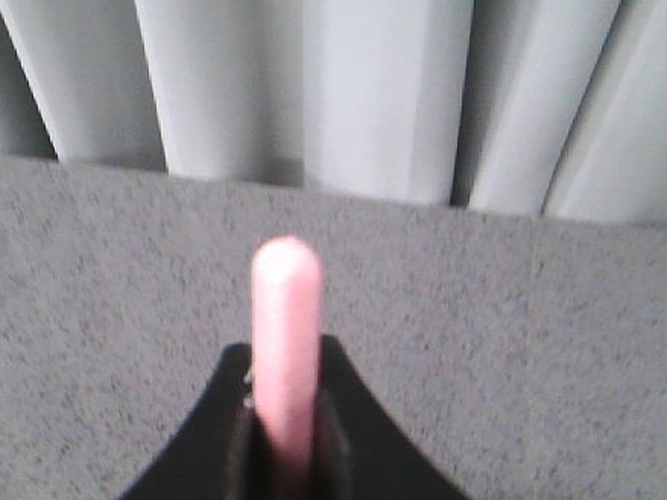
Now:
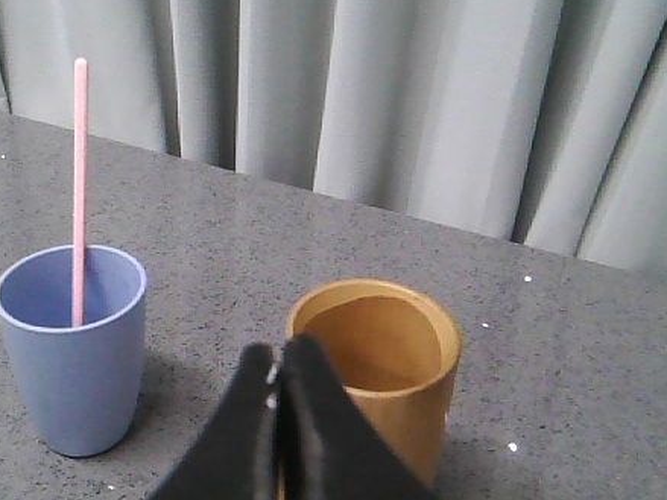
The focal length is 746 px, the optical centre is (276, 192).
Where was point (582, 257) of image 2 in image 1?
[552, 214]
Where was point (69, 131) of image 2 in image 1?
out of view
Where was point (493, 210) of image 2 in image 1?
[421, 173]
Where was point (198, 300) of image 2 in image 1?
[6, 457]
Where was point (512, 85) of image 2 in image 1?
[426, 12]
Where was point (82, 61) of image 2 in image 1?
out of view
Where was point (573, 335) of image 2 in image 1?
[562, 381]
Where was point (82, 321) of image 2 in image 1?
out of view
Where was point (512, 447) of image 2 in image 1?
out of view
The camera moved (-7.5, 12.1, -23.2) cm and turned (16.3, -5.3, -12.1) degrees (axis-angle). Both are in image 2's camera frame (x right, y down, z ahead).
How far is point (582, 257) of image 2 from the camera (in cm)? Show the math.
Same point in image 1: (552, 214)
Lens distortion: small
Without the rotation = (552, 214) rotated by (-16.3, 5.3, 12.1) degrees = (618, 512)
Shift in y = 512 - 257 = 255 px
Pixels from centre = 512 - 192 = 320 px
Depth = (focal length × move down - pixels from centre × move ahead) / shift = (746 × 12.1 - 320 × (-23.2)) / 255 = (9026.6 - (-7424)) / 255 = 16450.6 / 255 = 64.5 cm
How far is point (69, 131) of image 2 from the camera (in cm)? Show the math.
Same point in image 1: out of view, so can't triangulate
Estimated depth ≈ 80.3 cm
